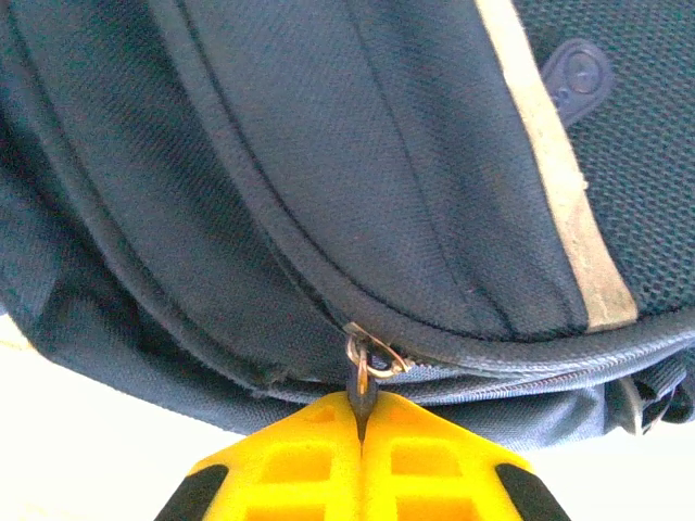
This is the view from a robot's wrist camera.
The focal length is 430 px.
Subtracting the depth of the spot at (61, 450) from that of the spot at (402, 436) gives -11.1 centimeters.
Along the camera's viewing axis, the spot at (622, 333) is 7.1 centimeters out.
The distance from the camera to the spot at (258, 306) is 10.2 centimeters.
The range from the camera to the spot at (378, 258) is 7.8 centimeters.
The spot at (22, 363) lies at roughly 17.7 centimeters from the camera.
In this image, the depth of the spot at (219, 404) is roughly 12.0 centimeters.
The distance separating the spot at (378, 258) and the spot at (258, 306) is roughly 3.8 centimeters.
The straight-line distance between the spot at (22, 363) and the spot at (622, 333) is 21.5 centimeters.
